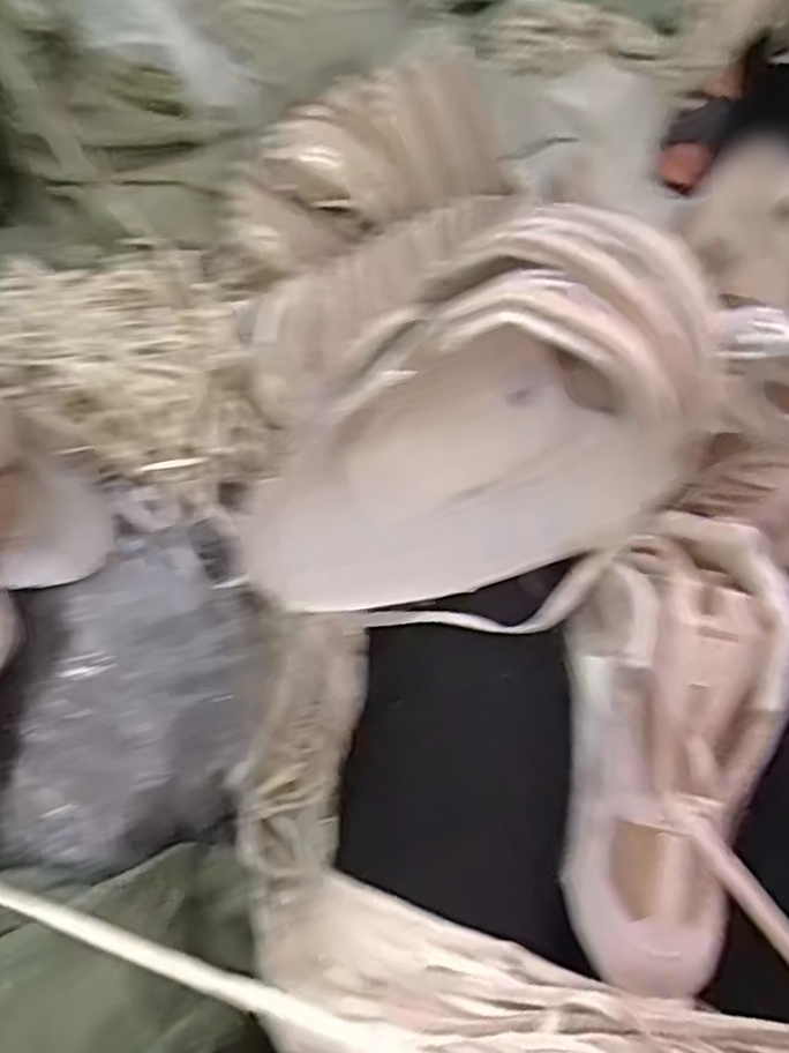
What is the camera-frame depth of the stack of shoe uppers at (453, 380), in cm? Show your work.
Opposite edges: (257, 355), (722, 355)
True span parallel to the image plane ≈ 23.7 cm
Span in the image = 722 − 257 = 465 px
Focal length ≈ 750 px
Distance = focal length × true span ÷ span in the image = 750 × 23.7 ÷ 465 = 38.2 cm
